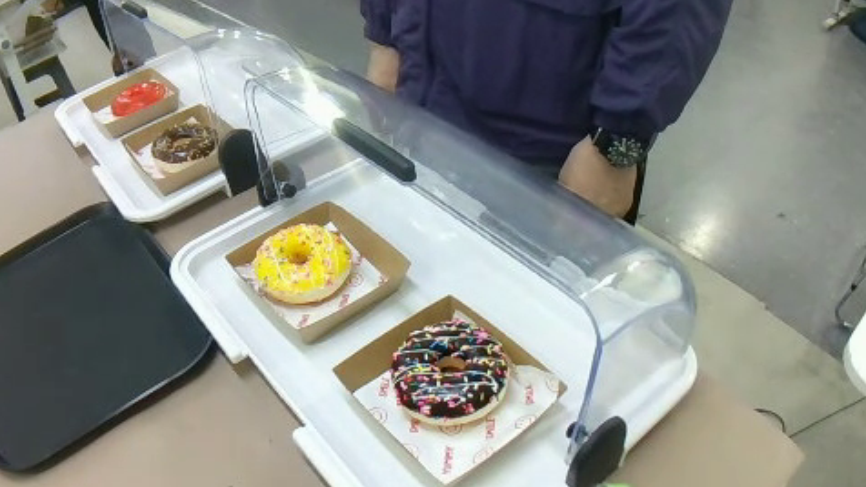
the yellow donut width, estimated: 9.0 cm.
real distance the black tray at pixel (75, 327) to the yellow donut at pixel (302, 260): 25.8 cm.
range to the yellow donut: 63.7 cm.
